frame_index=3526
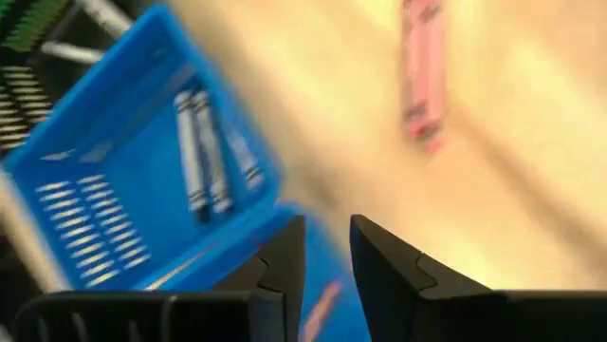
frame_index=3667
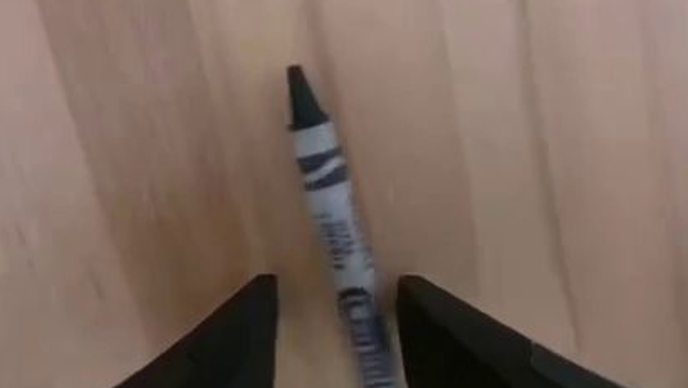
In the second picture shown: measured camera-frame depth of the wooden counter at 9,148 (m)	0.097
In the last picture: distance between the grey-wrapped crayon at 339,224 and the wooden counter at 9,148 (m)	0.065
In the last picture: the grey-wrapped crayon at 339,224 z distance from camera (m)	0.104
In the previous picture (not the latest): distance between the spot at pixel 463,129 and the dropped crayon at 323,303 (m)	0.127
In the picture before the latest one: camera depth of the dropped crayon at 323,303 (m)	0.184
